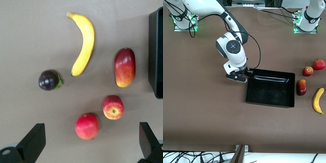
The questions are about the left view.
Operator: Sideways move to line up with the apple near (113,107), please. (Unit: mm) No need to be exact.
Robot: right 40
Operator: Report the distance the box near (153,52) lies ahead of the fingertips along the gripper's heading. (Unit: mm) No need to be exact.
Robot: 278
Operator: In the robot's wrist image, does the tool tip move up or down to aim at the box near (153,52)?
Robot: up
Operator: Still short of the banana near (83,43) after the jaws advance 500 millimeters straight ahead? Reply YES or NO.
Robot: NO.
Operator: How far is the banana near (83,43) displaced sideways from the gripper fingers in mm? No need to be exact.
Robot: left 47
Operator: Along the gripper's forward direction, how far do the fingertips have left to the apple near (113,107) in mm? No need to be exact.
Robot: 313
Operator: what's the side-to-side gap from the fingers to the box near (153,52)
(Unit: mm) No need to be exact.
Robot: right 147
